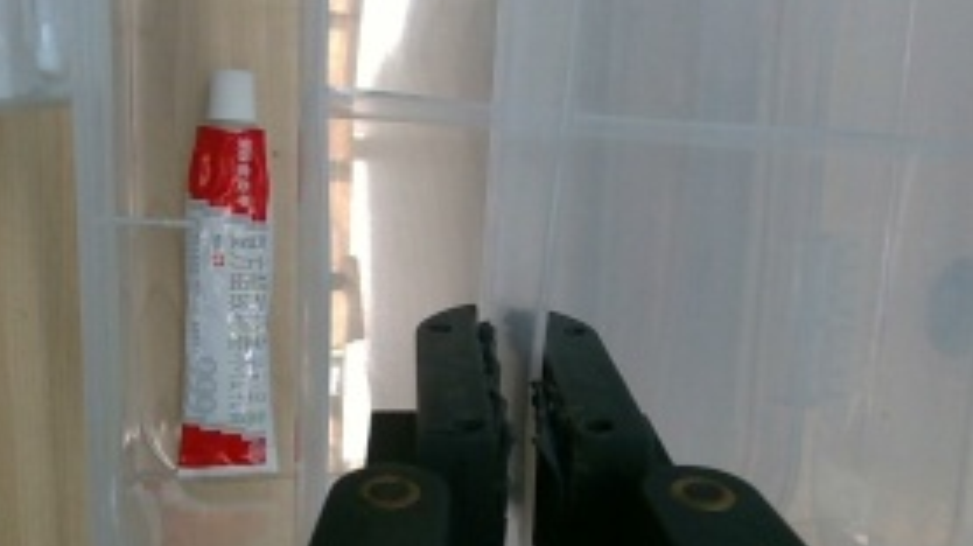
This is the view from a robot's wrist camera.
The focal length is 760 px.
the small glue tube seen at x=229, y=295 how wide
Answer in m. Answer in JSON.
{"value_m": 0.024}
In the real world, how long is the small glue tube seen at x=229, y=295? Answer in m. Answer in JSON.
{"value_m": 0.118}
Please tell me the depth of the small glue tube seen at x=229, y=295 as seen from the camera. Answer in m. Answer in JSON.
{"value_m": 0.223}
